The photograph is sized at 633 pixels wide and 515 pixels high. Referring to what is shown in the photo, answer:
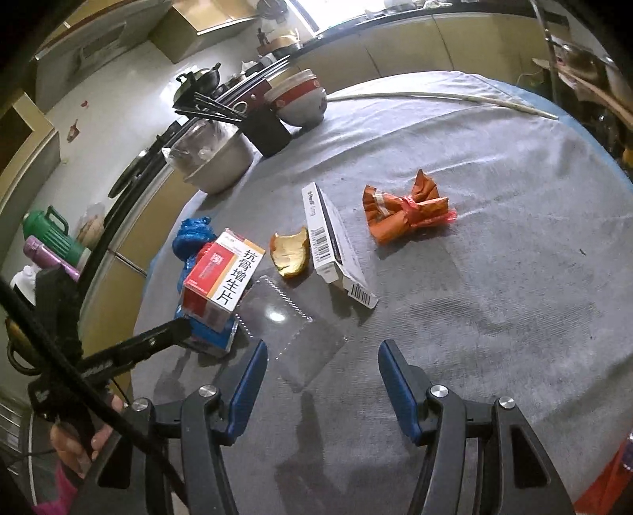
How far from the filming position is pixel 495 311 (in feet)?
0.416

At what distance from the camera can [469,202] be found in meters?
0.174

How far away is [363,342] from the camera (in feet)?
0.545

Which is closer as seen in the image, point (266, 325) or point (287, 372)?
point (266, 325)

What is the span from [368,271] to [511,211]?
135 mm

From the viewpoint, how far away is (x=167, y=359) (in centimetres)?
28.2

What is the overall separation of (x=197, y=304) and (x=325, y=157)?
0.884 feet

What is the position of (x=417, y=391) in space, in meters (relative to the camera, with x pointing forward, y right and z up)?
(0.077, 0.036, -0.041)

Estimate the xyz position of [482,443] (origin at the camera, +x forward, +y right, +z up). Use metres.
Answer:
(0.060, 0.061, -0.061)

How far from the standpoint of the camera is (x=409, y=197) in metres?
0.177

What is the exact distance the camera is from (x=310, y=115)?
40.3cm

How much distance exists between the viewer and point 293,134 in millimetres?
457

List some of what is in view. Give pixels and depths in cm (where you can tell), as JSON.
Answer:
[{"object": "orange wrapper", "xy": [408, 210], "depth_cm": 17.5}, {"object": "clear plastic sheet", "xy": [285, 317]}, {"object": "long white box", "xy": [332, 246], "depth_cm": 16.6}]

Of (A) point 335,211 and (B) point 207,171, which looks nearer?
(A) point 335,211

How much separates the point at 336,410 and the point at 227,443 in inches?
4.03

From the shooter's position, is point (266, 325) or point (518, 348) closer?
point (518, 348)

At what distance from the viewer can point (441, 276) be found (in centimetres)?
16.0

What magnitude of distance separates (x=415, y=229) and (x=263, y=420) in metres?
0.201
